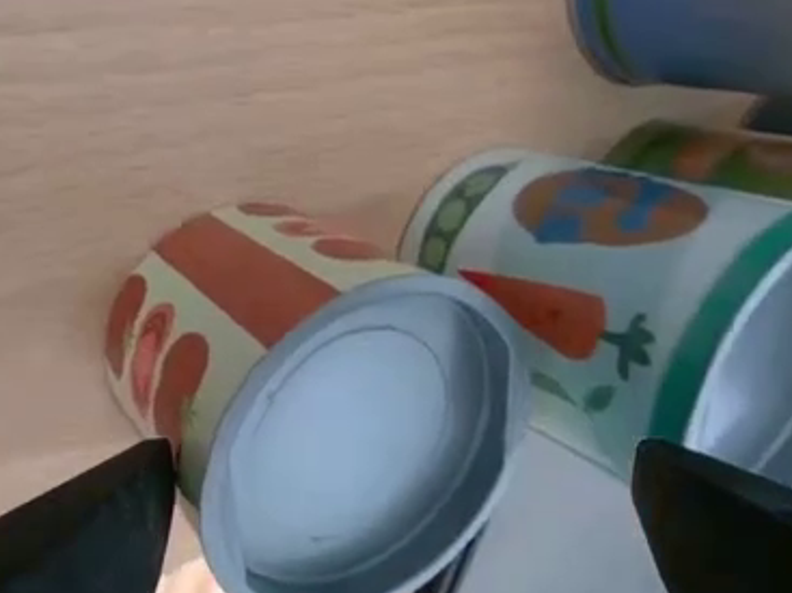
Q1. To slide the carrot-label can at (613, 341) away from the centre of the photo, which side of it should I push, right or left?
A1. left

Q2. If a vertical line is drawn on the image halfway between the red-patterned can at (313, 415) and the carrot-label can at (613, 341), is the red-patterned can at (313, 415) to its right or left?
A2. left

